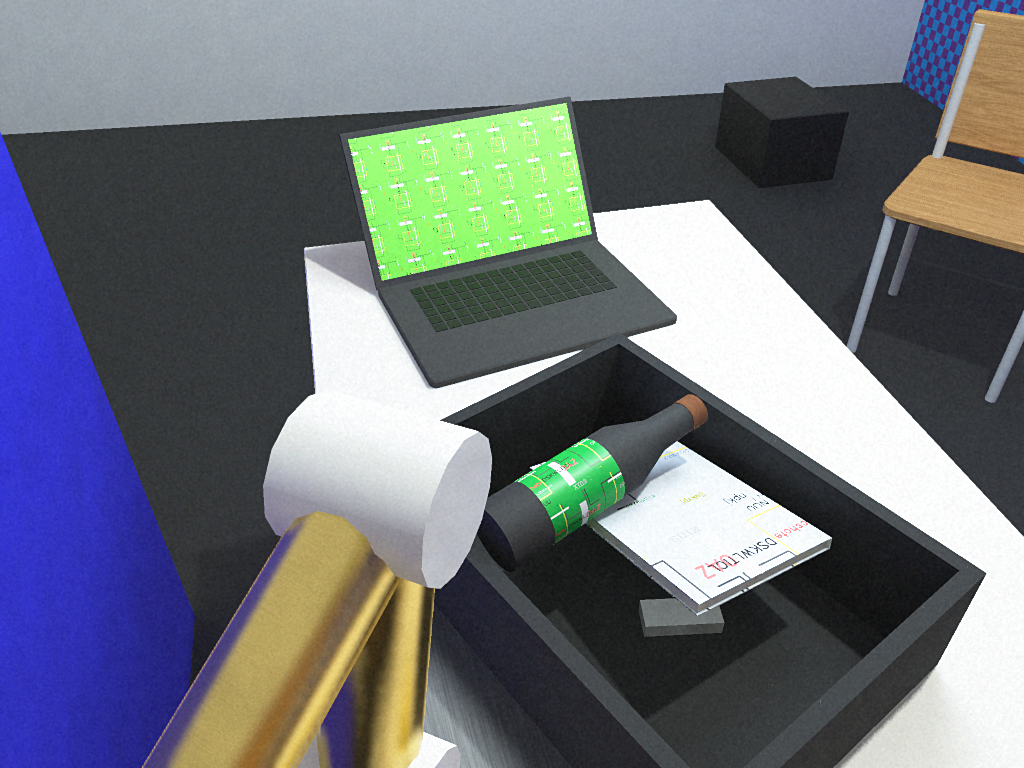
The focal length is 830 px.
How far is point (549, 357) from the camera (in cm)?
104.0
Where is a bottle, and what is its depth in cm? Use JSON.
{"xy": [580, 483], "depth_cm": 67.2}
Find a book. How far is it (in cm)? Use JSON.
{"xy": [705, 531], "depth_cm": 68.7}
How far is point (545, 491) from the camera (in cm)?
66.2
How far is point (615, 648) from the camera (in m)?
0.71
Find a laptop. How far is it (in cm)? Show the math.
Position in the image: (490, 241)
Opposite edges: (371, 266), (591, 206)
Size in the image = √((591 − 371)² + (266 − 206)²) = 228 px
Real size ≈ 34.2 cm
Depth = focal length × real size / size in the image = 830 × 34.2 / 228 = 124.5 cm
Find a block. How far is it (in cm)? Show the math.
Position in the image: (677, 619)
Opposite edges: (640, 618), (721, 614)
Size in the image = √((721 − 640)² + (618 − 614)²) = 81 px
Real size ≈ 7.0 cm
Depth = focal length × real size / size in the image = 830 × 7.0 / 81 = 71.7 cm
